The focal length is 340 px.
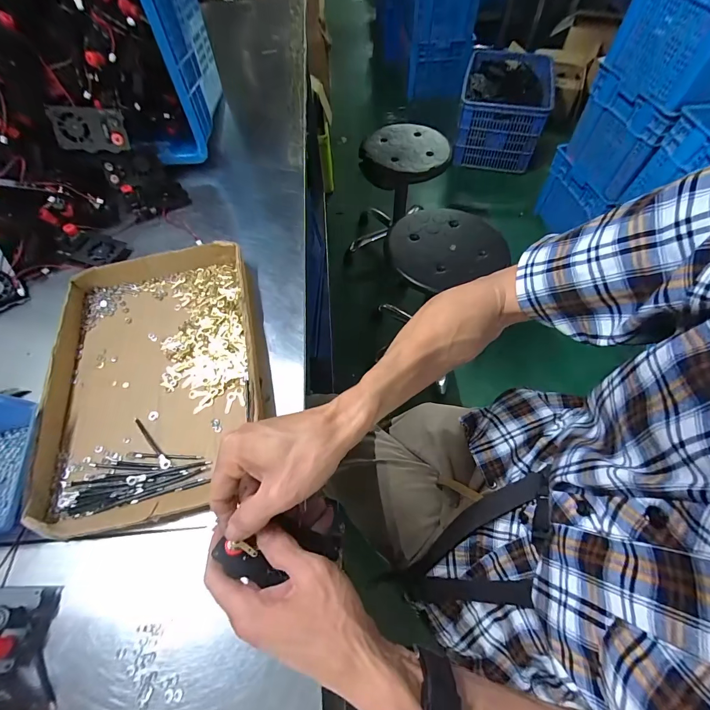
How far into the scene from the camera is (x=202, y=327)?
17.25 inches

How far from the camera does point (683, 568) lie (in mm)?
194

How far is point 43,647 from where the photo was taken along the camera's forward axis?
279 millimetres

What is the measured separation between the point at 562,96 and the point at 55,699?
2.700 metres

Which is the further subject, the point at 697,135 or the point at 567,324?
the point at 697,135

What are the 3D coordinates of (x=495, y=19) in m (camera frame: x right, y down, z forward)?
(0.798, -1.911, 1.948)

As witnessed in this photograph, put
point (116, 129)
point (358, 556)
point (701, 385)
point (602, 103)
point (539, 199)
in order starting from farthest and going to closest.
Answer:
1. point (539, 199)
2. point (602, 103)
3. point (116, 129)
4. point (358, 556)
5. point (701, 385)

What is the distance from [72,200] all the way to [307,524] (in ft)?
1.923

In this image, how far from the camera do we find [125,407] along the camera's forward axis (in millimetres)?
387

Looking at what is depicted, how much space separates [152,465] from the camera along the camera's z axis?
0.351 m

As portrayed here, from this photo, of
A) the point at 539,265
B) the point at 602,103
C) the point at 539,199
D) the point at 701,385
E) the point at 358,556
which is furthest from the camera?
the point at 539,199

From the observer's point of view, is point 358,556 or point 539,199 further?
point 539,199

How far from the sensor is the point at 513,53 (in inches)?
71.39

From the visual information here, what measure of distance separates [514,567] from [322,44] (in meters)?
2.764

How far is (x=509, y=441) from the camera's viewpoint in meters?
0.460

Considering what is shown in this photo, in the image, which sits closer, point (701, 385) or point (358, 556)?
point (701, 385)

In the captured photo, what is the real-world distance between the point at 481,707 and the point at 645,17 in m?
1.568

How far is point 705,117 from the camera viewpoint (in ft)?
3.221

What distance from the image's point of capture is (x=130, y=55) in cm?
52.2

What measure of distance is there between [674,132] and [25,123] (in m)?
1.459

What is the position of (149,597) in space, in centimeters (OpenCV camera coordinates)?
(-18.0, 21.2, 30.0)

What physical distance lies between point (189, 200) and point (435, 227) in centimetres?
62.4

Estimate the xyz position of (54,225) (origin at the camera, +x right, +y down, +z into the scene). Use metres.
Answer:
(-0.459, -0.198, 0.523)
